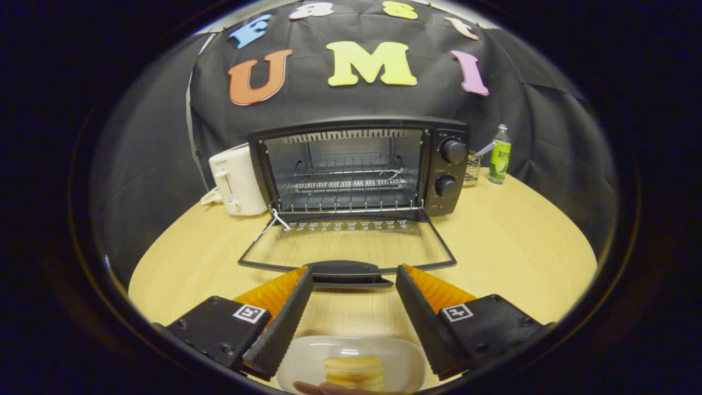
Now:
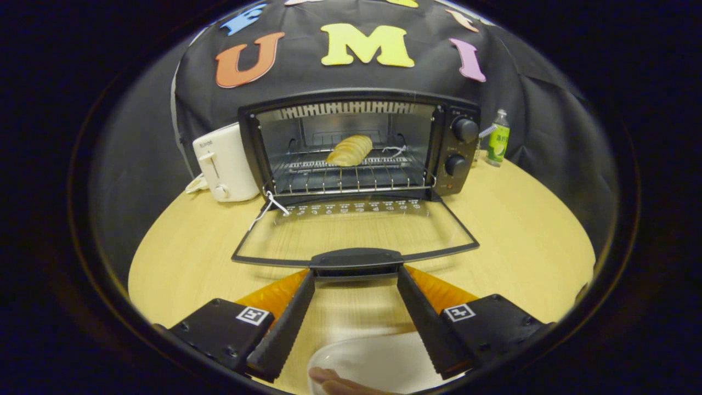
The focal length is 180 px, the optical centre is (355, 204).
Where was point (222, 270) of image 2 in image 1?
[227, 275]
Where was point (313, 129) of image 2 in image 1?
[319, 151]
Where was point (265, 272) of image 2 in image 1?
[266, 277]
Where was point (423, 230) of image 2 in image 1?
[411, 248]
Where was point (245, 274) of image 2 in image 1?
[248, 278]
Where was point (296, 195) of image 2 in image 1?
[297, 213]
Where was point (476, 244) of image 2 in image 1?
[454, 262]
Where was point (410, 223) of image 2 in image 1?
[400, 241]
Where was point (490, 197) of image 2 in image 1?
[486, 215]
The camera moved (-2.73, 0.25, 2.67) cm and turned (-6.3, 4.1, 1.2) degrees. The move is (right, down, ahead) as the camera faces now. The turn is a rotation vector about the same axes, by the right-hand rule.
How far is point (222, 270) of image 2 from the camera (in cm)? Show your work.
In image 1: (227, 275)
Lens distortion: too large to triangulate
Estimated depth ≈ 16.8 cm
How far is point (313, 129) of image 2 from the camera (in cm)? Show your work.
In image 1: (319, 151)
Lens distortion: too large to triangulate
Estimated depth ≈ 37.7 cm
